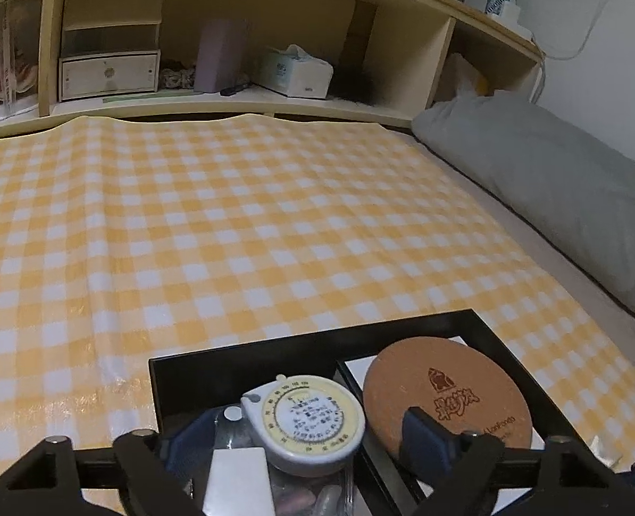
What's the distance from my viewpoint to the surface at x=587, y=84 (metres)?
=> That's 0.740 metres.
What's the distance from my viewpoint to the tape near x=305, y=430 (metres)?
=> That's 0.164 metres.
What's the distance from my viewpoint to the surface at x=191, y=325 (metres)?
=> That's 0.264 metres.
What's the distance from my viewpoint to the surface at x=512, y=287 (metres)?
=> That's 0.403 metres.
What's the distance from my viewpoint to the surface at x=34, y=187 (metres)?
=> That's 0.343 metres.
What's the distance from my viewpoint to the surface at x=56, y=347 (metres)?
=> That's 0.216 metres.
